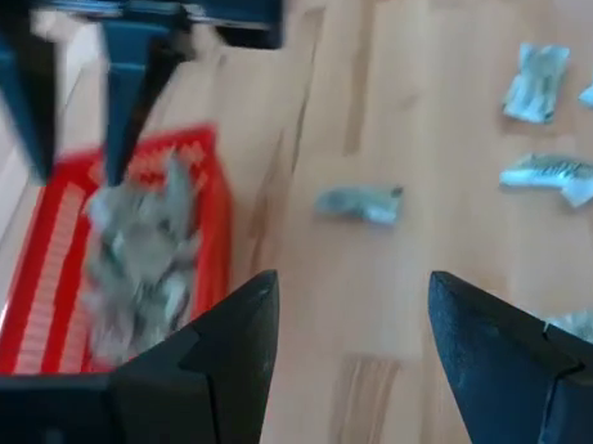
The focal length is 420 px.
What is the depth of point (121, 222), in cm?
24.7
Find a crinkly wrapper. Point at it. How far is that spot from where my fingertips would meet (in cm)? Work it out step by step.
Where the fingertips would meet: pixel (356, 289), depth ≈ 11.0 cm
Crinkly wrapper: pixel (529, 103), depth ≈ 25.8 cm
Ahead = object depth - fingertip depth = 25.8 - 11.0 = 14.8 cm
Right of the fingertips ≈ 12.2 cm
Down from the fingertips ≈ -8.9 cm
Total distance = √(ahead² + right² + down²) = √(14.8² + 12.2² + (-8.9)²) = 21.1 cm
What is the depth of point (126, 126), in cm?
18.5
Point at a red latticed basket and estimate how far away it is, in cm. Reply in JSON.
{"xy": [40, 342], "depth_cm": 22.5}
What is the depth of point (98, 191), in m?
0.267
